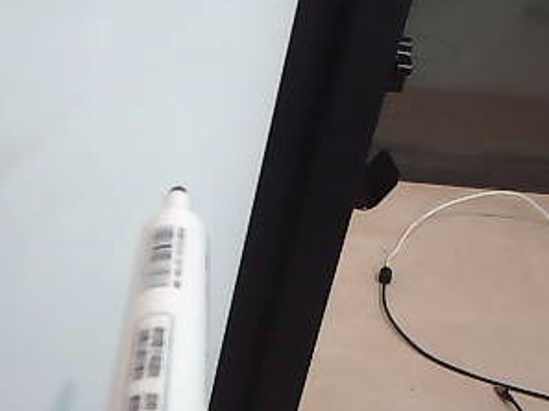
the spot at pixel <540, 69> z distance from camera = 2.165 m
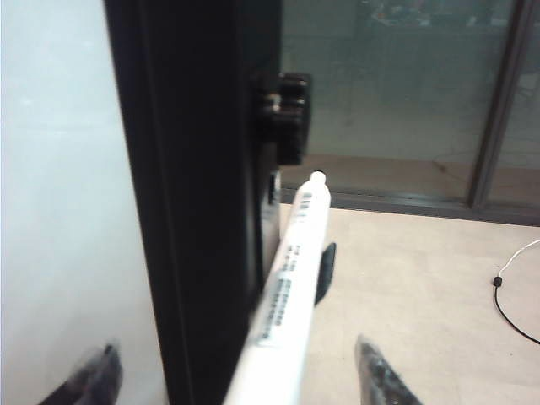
the spot at pixel <499, 152> z distance from camera = 1.558 m
